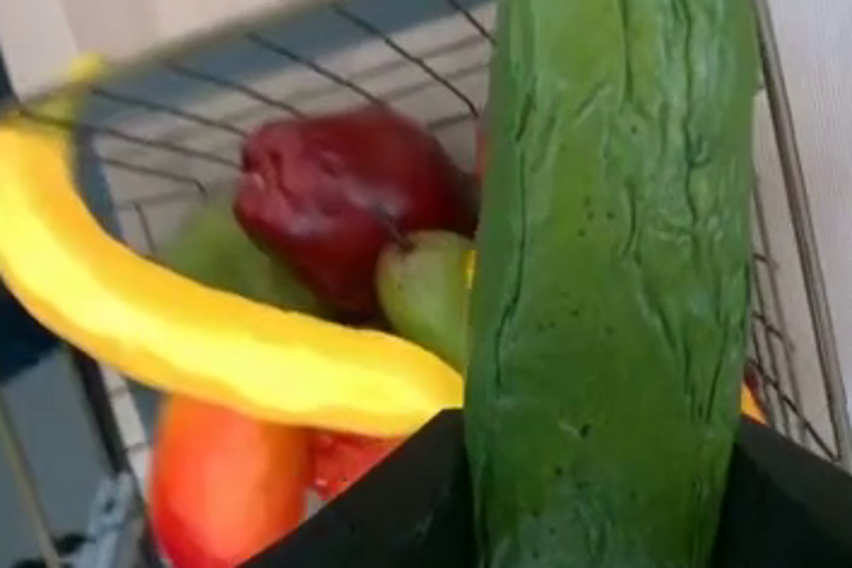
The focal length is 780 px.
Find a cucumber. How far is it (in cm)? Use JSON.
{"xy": [610, 314], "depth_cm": 8.3}
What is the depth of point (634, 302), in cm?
8.3
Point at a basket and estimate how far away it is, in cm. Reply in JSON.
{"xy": [381, 42], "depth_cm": 34.0}
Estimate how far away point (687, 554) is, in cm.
9.0
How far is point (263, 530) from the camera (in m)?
0.290
